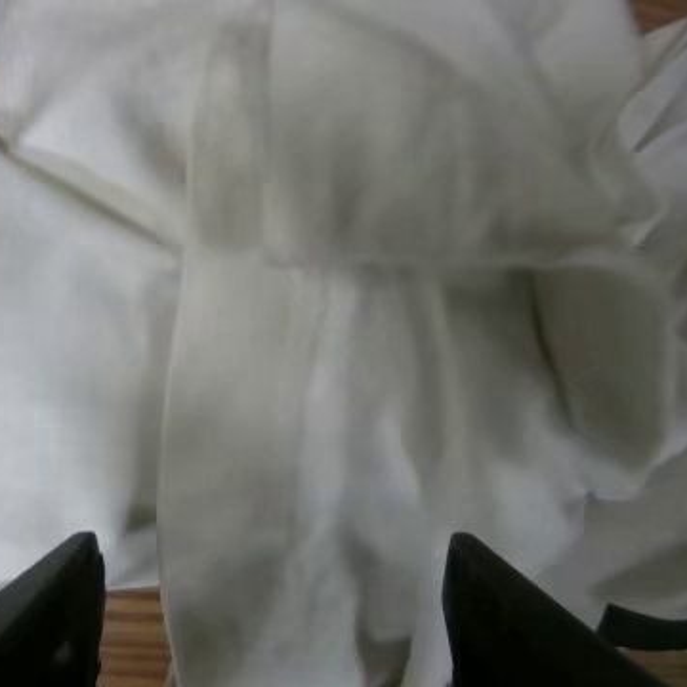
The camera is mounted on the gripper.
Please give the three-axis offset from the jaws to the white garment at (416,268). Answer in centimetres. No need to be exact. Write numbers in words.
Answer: Right four centimetres, up two centimetres, forward eight centimetres
